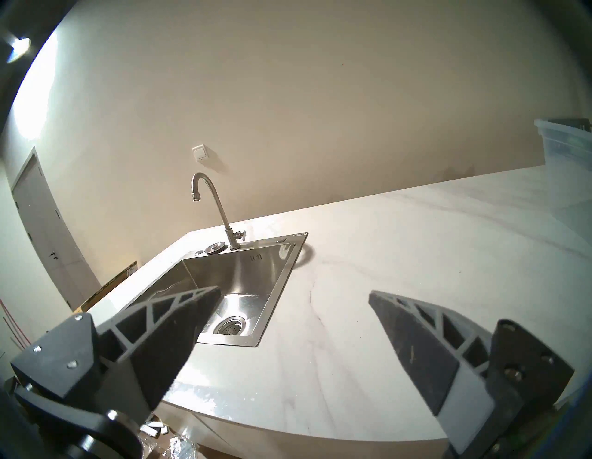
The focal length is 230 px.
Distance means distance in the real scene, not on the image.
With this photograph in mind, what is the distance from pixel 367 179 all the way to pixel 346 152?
0.573ft

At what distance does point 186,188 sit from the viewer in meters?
1.371

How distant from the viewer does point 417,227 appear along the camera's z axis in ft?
1.909

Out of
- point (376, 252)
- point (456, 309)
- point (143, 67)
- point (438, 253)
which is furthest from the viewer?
point (143, 67)

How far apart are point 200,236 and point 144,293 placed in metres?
0.439

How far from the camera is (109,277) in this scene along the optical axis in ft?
6.436

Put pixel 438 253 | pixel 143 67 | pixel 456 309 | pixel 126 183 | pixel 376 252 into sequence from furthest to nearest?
pixel 126 183, pixel 143 67, pixel 376 252, pixel 438 253, pixel 456 309

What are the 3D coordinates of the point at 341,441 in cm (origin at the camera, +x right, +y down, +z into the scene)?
(5.3, 24.0, 21.4)

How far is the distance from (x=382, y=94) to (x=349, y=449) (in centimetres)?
120.0

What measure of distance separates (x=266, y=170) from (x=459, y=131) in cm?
98.4

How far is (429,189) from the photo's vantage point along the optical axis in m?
0.791

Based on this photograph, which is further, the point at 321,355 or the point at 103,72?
the point at 103,72

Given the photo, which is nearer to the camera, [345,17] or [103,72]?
[345,17]

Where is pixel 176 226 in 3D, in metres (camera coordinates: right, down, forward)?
(-0.819, -0.017, 1.514)

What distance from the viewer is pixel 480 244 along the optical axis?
1.428ft

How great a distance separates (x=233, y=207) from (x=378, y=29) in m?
1.176

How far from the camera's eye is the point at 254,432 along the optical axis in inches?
10.33

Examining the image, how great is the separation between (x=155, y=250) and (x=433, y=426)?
1.908m

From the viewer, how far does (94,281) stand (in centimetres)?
208.0

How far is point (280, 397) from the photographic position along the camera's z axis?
11.10 inches

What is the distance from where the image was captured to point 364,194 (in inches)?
46.47

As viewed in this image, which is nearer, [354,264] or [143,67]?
[354,264]

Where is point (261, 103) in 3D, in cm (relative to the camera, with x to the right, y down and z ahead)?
(-16.2, -62.6, 108.5)
